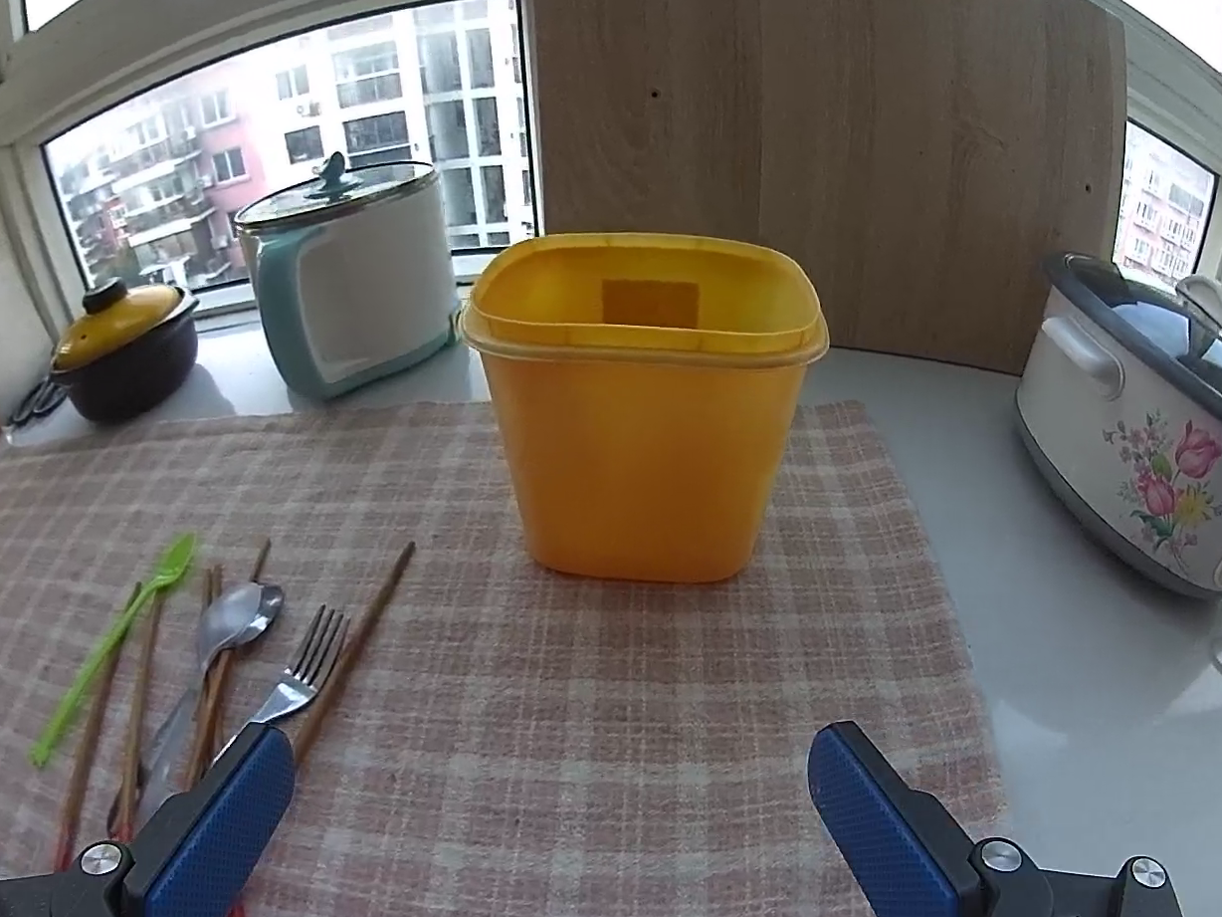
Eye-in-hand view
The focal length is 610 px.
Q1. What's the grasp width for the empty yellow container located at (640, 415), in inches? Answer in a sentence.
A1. The empty yellow container located at (640, 415) has a width of 4.7 in.

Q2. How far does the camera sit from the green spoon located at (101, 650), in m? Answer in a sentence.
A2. The camera sees the green spoon located at (101, 650) at a depth of 0.280 m.

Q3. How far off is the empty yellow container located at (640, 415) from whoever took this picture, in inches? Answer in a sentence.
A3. The estimated depth of the empty yellow container located at (640, 415) from the camera is 8.6 in.

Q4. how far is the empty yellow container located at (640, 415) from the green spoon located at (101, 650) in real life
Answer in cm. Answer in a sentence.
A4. Going straight from the green spoon located at (101, 650) to the empty yellow container located at (640, 415) covers 31.7 cm.

